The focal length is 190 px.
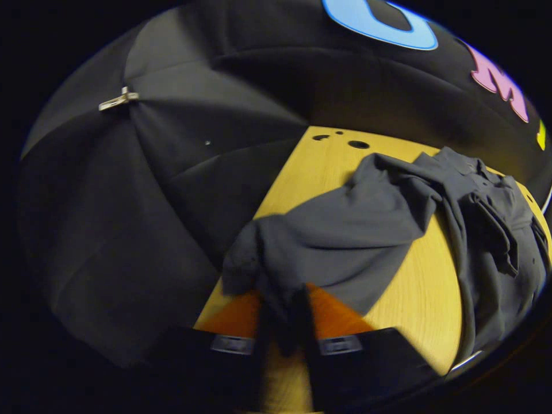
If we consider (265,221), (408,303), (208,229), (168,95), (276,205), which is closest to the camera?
(408,303)

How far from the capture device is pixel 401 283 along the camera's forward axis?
13.2 cm

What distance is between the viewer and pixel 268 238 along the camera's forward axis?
0.18 metres

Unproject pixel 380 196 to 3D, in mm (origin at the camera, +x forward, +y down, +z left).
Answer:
(223, -18, -144)

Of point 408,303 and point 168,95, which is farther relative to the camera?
point 168,95

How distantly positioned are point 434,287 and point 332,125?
534mm

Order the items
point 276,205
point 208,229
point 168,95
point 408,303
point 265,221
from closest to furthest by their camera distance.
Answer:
1. point 408,303
2. point 265,221
3. point 276,205
4. point 168,95
5. point 208,229

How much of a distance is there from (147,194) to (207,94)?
0.32 meters

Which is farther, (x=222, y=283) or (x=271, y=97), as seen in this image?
(x=271, y=97)

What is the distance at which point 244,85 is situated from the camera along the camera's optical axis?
0.39m

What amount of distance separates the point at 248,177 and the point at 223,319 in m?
0.48

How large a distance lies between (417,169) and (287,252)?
24.3 centimetres

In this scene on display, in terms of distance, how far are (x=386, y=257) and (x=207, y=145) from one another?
1.590 ft

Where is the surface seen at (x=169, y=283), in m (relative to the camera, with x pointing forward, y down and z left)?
(0.368, 0.214, 0.271)

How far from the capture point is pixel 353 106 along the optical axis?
403 millimetres

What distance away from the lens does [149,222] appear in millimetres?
373

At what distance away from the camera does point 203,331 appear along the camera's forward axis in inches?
2.50

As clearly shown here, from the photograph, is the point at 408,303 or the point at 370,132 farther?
the point at 370,132

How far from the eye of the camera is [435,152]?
1.190 feet

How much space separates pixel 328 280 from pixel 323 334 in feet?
0.27

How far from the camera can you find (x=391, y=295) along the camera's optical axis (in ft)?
0.41

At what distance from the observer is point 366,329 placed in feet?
0.22

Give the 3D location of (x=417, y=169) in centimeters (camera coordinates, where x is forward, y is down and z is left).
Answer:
(21.9, -6.9, -21.9)
